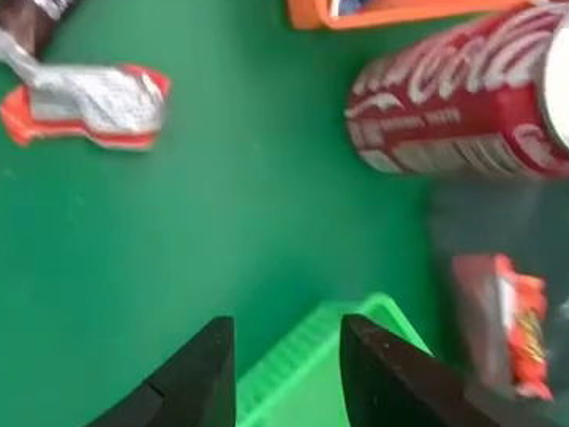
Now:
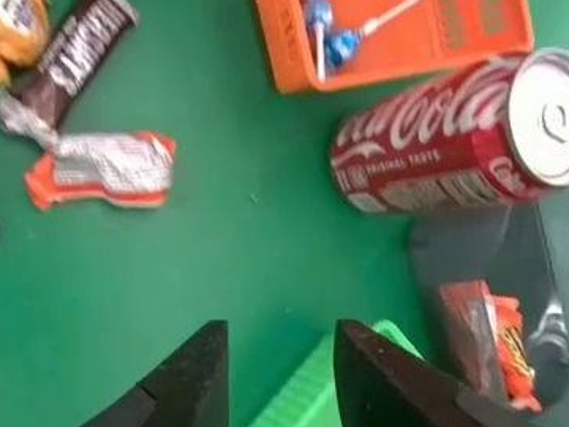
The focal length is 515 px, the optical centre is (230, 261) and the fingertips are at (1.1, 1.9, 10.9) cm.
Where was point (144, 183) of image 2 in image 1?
[130, 123]
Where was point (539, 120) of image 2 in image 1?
out of view
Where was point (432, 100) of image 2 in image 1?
[460, 48]
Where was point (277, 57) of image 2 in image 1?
out of view
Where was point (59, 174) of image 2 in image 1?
[37, 108]
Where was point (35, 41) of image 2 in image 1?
out of view
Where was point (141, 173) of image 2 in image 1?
[127, 112]
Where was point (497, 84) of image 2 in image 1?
[537, 33]
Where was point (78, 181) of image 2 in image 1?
[58, 116]
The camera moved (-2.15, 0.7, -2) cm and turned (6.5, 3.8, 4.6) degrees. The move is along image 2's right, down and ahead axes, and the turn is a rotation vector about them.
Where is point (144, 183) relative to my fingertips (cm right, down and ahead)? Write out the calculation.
In image 1: (130, 123)
Lens distortion: small
Corrected for the turn = (130, 123) rotated by (-6.5, -3.8, -4.6) degrees = (88, 192)
Shift in x = 88 − 144 = -56 px
Pixels from centre = 88 − 230 = -142 px
Depth = (focal length × move right − pixels from centre × move ahead) / shift = (515 × (-2.15) − (-142) × (-2)) / (-56) = (-1107.25 − 284) / (-56) = -1391.25 / (-56) = 24.8 cm
Right of the camera = (x − centre x) × depth / focal length = (144 − 230) × 24.8 / 515 = -4.1 cm
Down from the camera = (y − centre y) × depth / focal length = (183 − 261) × 24.8 / 515 = -3.8 cm
From the fingertips = (right, down, depth) − fingertips = (-4.1, -3.8, 24.8) − (1.1, 1.9, 10.9) = (-5.2, -5.7, 13.9) cm
Between the fingers? no
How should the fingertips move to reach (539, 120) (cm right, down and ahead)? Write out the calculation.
In image 1: out of view, so can't triangulate
Estimated depth ≈ 19.9 cm
Right of the camera ≈ 12.1 cm
Down from the camera ≈ -5.5 cm
From the fingertips = (right, down, depth) − fingertips = (12.1, -5.5, 19.9) − (1.1, 1.9, 10.9) = (11.0, -7.4, 9.0) cm
Between the fingers? no
